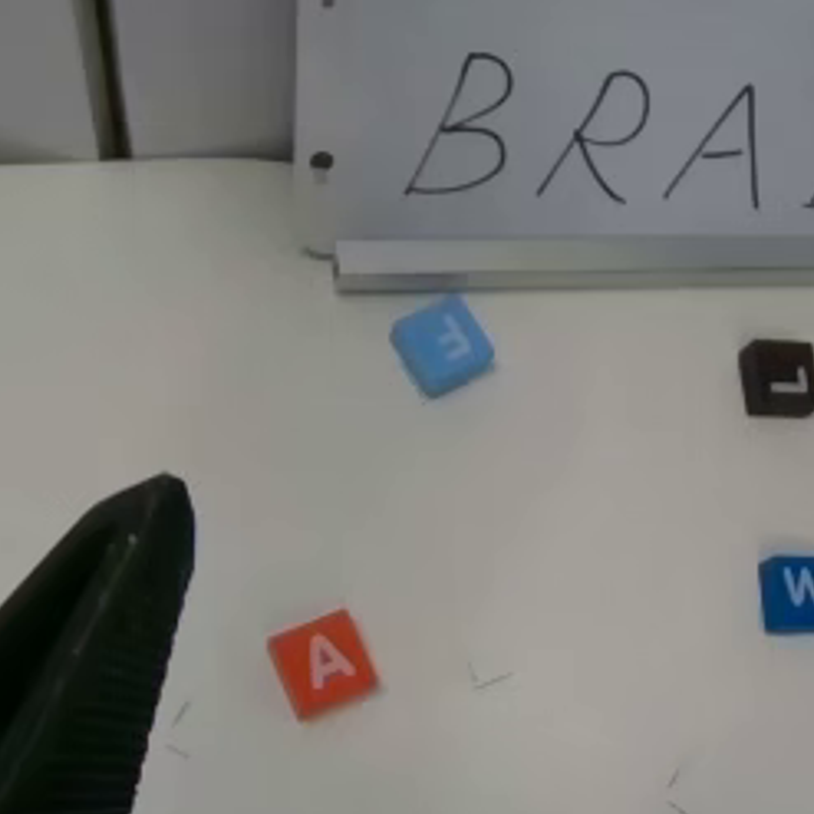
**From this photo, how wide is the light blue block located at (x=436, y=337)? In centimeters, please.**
3.3 centimeters or so.

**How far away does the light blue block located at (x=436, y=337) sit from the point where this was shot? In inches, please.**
The depth is 16.4 inches.

